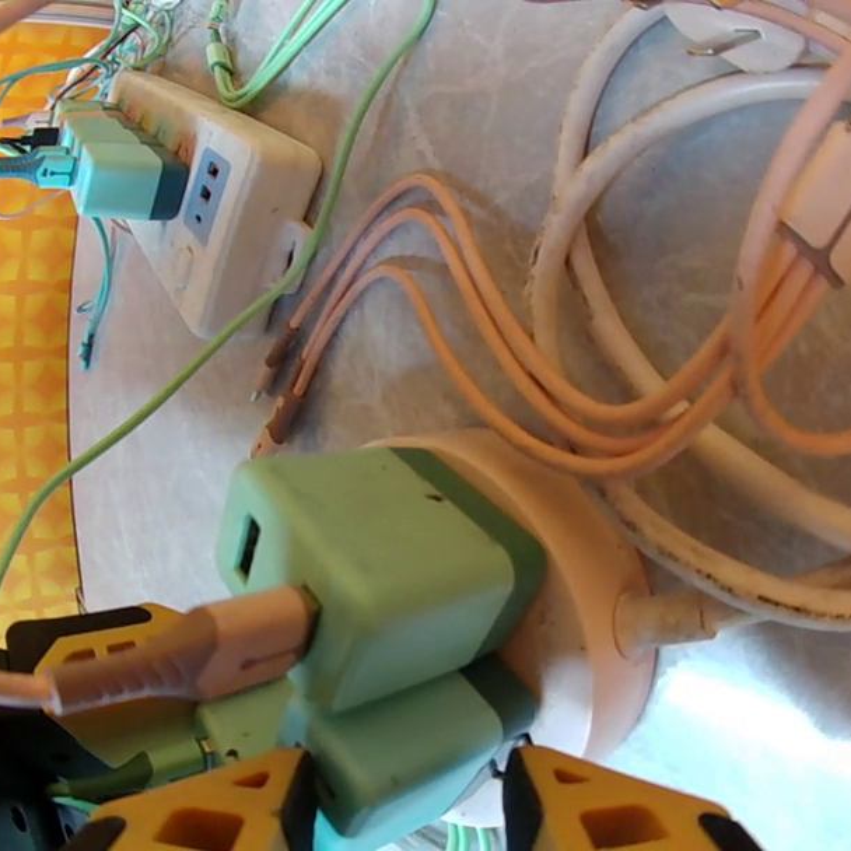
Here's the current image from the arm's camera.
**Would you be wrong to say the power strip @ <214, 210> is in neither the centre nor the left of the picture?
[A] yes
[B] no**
A

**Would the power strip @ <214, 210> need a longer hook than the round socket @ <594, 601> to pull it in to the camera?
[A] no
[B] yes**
B

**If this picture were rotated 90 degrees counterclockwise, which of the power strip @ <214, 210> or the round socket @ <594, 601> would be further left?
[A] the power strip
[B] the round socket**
A

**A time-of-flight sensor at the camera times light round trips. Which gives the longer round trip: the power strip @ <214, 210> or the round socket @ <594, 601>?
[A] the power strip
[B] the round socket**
A

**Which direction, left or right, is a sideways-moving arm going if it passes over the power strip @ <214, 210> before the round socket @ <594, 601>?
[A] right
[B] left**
A

